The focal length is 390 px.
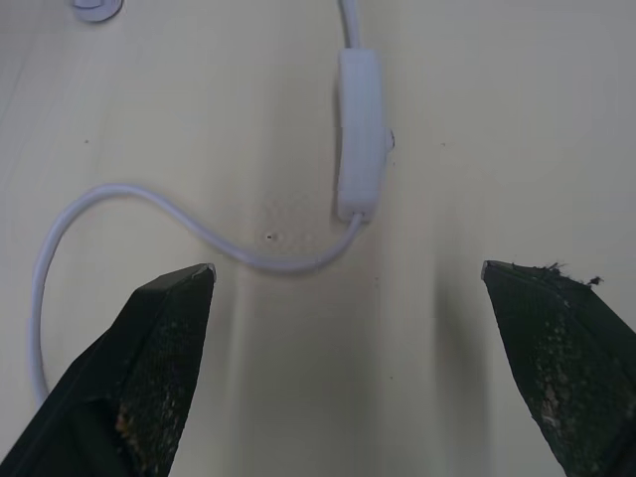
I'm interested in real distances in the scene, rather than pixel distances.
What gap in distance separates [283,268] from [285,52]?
0.315 feet

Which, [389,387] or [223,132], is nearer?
[389,387]

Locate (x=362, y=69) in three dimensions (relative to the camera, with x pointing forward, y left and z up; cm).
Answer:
(13.6, -1.5, 6.0)

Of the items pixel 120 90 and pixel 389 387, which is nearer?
pixel 389 387

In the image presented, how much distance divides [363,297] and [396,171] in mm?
50

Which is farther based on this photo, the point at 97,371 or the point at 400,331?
the point at 400,331

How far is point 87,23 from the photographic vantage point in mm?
199

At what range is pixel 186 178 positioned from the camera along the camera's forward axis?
16.5cm

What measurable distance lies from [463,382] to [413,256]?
0.045 metres

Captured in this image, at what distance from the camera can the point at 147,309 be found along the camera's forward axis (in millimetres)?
71

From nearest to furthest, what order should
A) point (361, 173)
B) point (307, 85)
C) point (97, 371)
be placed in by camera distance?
1. point (97, 371)
2. point (361, 173)
3. point (307, 85)

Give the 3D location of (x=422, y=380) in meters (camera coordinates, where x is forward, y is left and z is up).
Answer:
(0.130, -0.035, -0.047)

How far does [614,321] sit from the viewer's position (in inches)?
2.60

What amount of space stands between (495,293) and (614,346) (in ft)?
0.116

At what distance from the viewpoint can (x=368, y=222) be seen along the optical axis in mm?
146

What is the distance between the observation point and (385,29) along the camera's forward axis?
163 millimetres

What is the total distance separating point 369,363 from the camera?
0.135m

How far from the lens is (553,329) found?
0.240ft

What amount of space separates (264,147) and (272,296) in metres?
0.062

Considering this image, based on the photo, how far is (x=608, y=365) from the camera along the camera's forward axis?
0.199 feet

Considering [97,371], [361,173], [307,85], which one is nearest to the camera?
[97,371]

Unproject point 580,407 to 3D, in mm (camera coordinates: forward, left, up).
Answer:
(67, -45, -29)
